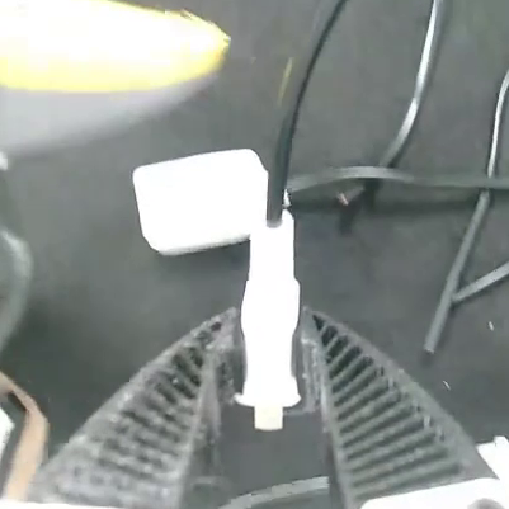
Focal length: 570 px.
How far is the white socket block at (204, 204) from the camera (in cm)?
22.1
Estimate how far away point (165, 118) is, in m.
0.25
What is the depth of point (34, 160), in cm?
24.6
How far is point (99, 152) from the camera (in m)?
0.25
